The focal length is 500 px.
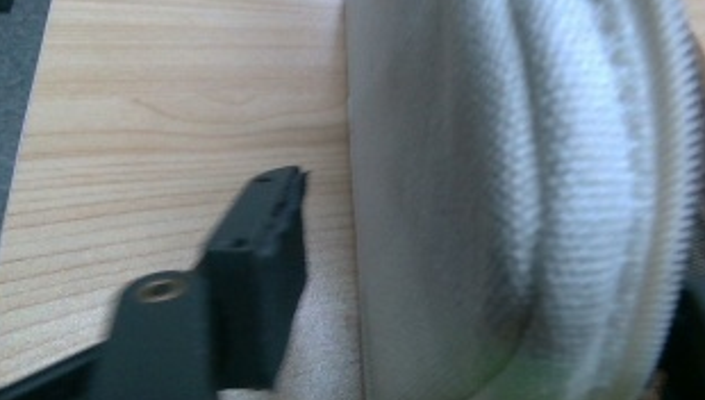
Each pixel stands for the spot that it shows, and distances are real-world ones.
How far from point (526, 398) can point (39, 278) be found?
5.17 inches

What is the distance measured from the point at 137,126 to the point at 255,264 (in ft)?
0.374

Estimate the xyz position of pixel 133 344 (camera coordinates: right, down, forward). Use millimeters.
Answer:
(-28, 18, 64)

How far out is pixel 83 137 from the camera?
0.166m

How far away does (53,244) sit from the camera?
0.479ft

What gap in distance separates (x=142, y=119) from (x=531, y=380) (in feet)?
0.499

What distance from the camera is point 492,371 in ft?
0.236

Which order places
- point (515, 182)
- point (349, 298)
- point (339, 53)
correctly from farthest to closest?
point (339, 53) → point (349, 298) → point (515, 182)

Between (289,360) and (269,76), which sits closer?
(289,360)

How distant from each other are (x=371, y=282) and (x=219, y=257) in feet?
0.184

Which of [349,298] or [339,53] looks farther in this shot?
[339,53]

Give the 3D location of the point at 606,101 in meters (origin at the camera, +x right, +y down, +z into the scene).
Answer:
(0.031, -0.012, 0.058)

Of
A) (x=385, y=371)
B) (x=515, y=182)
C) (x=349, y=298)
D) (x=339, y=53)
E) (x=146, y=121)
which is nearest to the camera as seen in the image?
(x=515, y=182)

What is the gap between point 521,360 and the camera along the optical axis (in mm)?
67

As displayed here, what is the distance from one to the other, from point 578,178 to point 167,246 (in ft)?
0.403

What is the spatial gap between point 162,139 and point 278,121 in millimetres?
39

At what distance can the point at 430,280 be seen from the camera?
8.9cm

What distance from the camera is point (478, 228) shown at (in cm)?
6.9

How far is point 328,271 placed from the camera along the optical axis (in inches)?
5.86

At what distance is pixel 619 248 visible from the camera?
59 millimetres

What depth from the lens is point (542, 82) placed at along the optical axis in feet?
0.199

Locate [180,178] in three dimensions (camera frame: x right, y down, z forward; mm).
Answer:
(-54, -7, 162)

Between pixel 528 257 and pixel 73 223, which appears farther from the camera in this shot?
pixel 73 223
